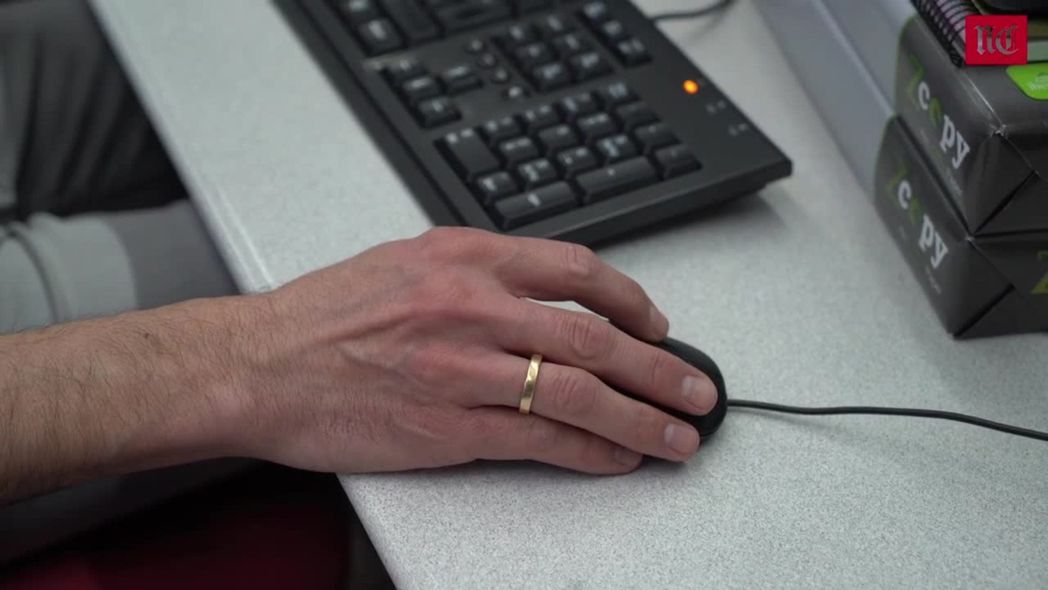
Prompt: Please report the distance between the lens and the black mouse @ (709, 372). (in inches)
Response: Looks like 24.4 in.

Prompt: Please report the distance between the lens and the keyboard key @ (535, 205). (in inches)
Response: Looks like 26.7 in.

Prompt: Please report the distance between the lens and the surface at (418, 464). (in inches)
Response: Looks like 23.9 in.

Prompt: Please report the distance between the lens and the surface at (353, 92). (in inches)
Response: Looks like 29.6 in.

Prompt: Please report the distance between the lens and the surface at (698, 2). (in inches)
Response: Looks like 33.2 in.

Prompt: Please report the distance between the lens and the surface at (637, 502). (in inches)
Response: Looks like 23.4 in.

